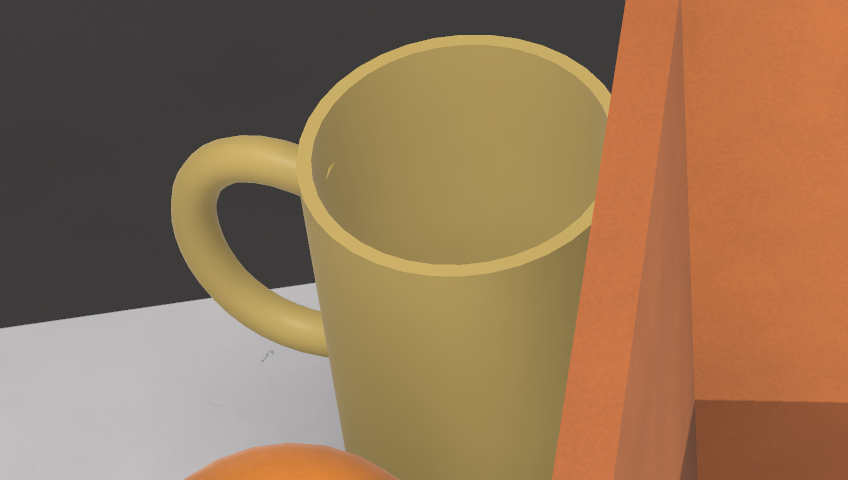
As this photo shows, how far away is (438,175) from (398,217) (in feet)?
0.04

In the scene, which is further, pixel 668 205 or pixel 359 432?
pixel 359 432

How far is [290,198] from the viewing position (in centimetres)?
79.8

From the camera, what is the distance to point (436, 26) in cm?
75.7

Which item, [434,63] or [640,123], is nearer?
[640,123]

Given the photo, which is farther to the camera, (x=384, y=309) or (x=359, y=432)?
(x=359, y=432)

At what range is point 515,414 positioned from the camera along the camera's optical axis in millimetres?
603

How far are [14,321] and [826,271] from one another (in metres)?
0.33

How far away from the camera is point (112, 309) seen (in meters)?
0.82

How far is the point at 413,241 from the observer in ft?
2.14

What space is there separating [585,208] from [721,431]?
0.212ft

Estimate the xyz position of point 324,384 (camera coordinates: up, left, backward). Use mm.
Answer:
(-33, 23, -674)

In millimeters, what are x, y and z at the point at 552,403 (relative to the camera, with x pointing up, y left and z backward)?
(-33, -26, -604)

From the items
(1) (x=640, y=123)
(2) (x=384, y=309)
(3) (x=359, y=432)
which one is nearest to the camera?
(1) (x=640, y=123)

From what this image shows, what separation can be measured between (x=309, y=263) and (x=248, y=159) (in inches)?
8.13

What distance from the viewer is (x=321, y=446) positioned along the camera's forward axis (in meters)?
0.59

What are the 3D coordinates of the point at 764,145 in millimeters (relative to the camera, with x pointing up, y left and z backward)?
(17, -61, -530)

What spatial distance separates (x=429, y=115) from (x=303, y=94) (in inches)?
5.83

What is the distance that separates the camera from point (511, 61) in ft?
2.01

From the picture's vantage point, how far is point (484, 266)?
0.57m

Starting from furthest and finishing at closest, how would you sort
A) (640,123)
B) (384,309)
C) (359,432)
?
(359,432) → (384,309) → (640,123)

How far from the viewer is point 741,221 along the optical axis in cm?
54.6
